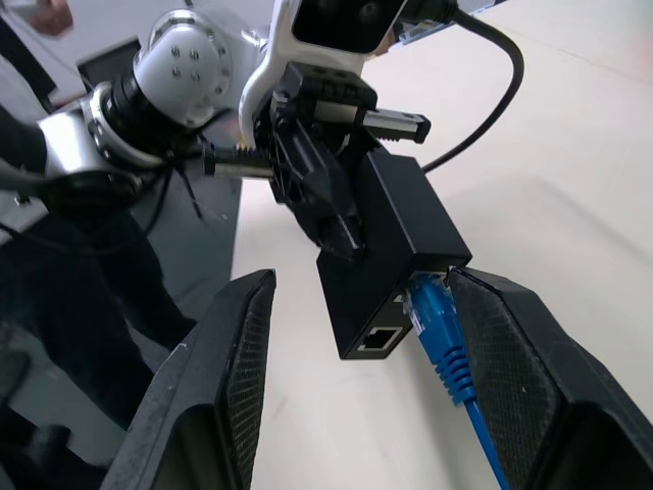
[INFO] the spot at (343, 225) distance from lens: 0.12 m.
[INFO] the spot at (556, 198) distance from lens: 0.28 m.
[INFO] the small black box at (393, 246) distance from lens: 0.11 m.
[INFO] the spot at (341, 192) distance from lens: 0.12 m.
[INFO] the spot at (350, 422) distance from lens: 0.21 m.
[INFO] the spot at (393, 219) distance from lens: 0.11 m.
